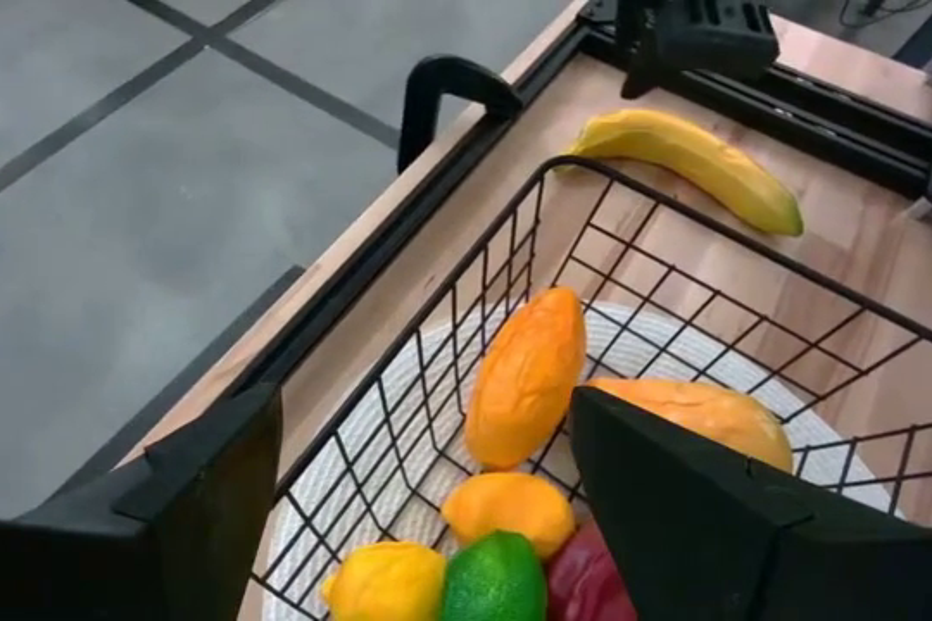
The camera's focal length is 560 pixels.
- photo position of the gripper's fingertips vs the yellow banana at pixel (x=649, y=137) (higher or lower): lower
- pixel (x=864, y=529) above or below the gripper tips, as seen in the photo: below
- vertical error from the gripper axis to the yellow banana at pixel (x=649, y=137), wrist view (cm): up 3.8
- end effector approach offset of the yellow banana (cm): 36.8
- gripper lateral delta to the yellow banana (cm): right 19.8
